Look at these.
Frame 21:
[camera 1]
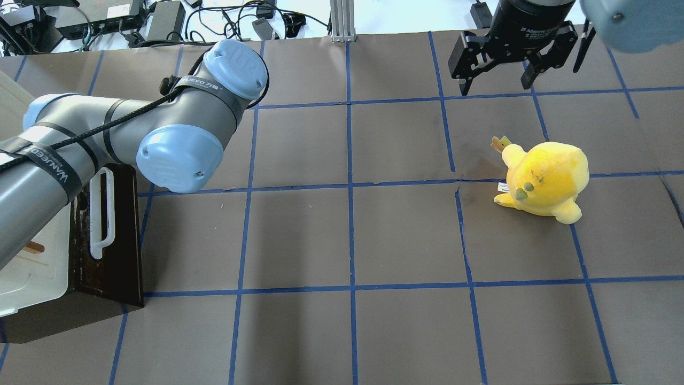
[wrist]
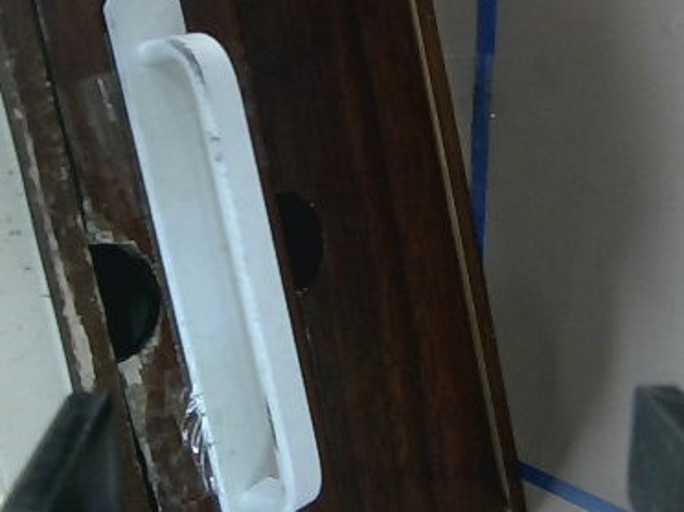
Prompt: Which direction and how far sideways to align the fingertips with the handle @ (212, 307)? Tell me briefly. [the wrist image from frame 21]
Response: Approximately 1.8 inches to the left.

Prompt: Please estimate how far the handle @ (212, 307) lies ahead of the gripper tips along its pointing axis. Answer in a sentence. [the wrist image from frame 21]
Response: I'd say 4.8 inches.

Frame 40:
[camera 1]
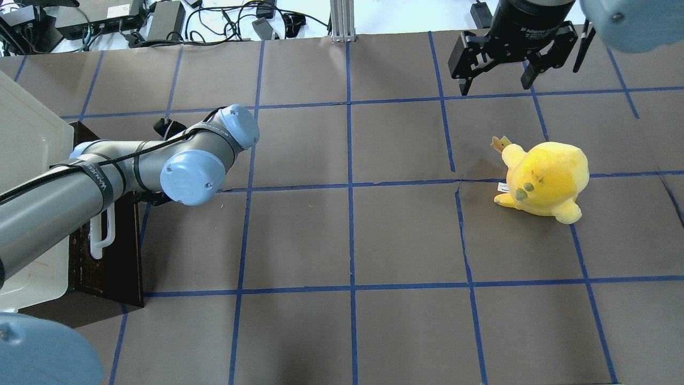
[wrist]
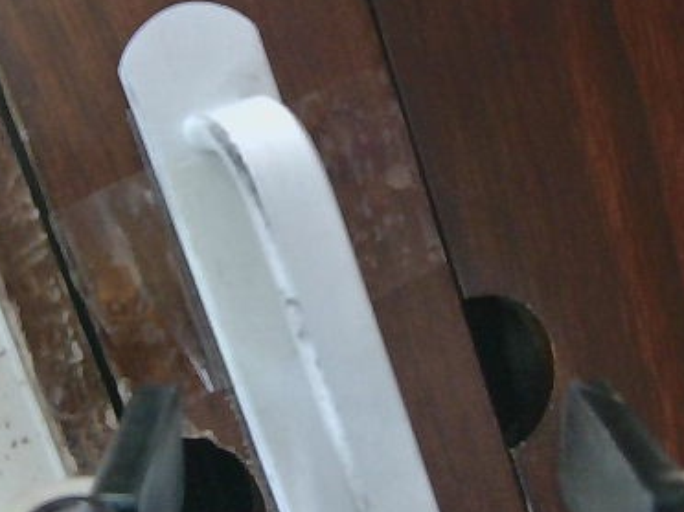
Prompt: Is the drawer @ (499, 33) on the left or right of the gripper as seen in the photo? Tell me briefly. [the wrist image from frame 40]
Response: Right, that's it.

